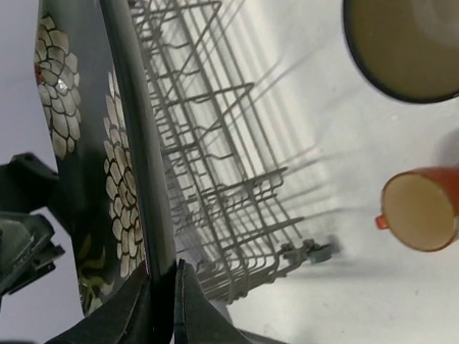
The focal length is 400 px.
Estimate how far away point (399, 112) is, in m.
0.351
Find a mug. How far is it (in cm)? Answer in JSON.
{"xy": [422, 200], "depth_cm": 29.8}
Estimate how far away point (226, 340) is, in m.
0.077
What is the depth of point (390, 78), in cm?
28.3
